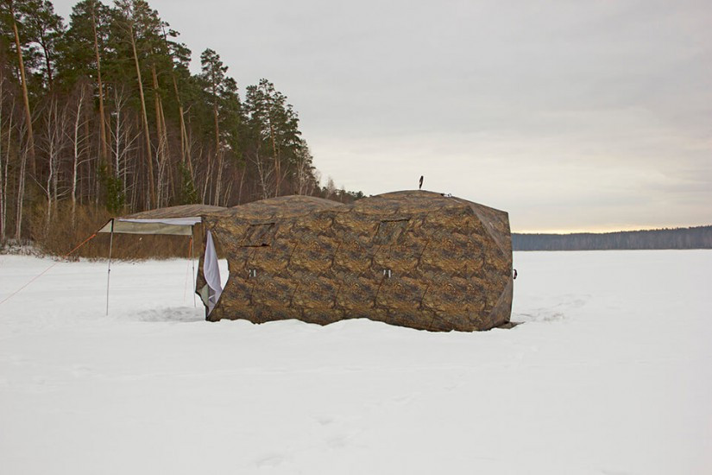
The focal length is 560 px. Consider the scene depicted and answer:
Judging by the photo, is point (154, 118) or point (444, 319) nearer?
point (444, 319)

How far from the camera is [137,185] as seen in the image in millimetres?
37062

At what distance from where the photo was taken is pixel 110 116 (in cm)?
3347

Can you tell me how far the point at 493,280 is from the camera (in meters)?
8.66

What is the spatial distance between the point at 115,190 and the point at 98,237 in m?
4.50

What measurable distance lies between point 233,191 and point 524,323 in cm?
3679

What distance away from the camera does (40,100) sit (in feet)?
102

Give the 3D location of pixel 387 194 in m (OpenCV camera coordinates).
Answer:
(0.53, -0.73, 9.47)

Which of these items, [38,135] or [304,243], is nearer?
[304,243]

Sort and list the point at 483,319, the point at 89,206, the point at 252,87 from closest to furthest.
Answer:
1. the point at 483,319
2. the point at 89,206
3. the point at 252,87

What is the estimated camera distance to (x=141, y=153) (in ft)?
121

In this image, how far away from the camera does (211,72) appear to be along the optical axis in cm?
3841

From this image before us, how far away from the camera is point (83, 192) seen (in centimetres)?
3491

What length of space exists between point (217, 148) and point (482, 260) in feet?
105

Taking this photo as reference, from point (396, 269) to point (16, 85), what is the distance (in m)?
30.3

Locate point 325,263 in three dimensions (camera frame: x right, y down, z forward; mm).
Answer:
(-498, 434, 9180)

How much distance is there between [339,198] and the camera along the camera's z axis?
62.3 metres

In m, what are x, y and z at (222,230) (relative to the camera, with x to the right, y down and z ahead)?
(-2.35, -0.13, 9.80)

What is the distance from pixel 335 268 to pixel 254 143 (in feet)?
129

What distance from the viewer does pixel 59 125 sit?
30625 millimetres

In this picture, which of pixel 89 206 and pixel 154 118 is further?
pixel 154 118

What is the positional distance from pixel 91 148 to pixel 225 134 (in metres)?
10.6

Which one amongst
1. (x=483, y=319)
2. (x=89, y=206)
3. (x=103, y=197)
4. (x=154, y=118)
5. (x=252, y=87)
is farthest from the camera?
(x=252, y=87)
